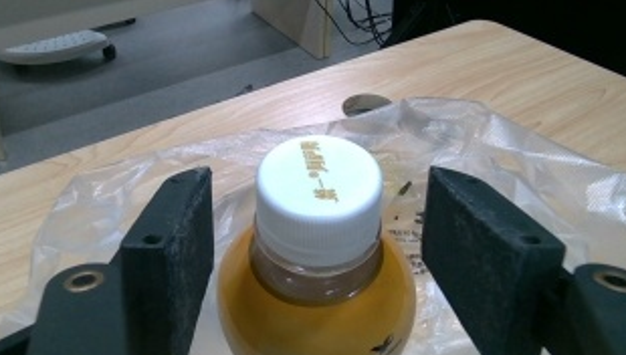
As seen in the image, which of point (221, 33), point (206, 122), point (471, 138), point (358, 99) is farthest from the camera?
point (221, 33)

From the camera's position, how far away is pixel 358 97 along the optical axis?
43.1cm

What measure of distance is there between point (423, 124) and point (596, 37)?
126.1 centimetres

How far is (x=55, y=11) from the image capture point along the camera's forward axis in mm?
1119

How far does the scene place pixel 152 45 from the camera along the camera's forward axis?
1.787 meters

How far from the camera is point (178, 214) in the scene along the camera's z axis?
77 millimetres

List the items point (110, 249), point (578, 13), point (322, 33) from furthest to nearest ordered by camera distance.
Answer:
point (322, 33) → point (578, 13) → point (110, 249)

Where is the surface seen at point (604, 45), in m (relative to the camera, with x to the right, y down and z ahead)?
(0.778, -0.355, 1.243)

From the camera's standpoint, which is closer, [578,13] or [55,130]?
[578,13]

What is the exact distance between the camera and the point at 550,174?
251 mm

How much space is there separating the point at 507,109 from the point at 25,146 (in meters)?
1.392

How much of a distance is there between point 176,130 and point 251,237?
308 mm

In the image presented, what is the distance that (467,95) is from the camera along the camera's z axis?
438 millimetres

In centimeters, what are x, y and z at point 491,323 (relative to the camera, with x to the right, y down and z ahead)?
(3.1, 2.6, 8.0)

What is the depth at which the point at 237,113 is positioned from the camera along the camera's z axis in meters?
0.410

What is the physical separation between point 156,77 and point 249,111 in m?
1.339

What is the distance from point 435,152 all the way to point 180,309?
8.63 inches

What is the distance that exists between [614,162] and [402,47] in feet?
0.784

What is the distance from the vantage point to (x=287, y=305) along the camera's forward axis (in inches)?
4.33

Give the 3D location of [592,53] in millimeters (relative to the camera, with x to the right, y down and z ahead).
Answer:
(768, -344, 1277)

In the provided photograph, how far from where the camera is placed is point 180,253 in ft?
0.240

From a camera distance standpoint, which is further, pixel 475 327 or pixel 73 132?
pixel 73 132
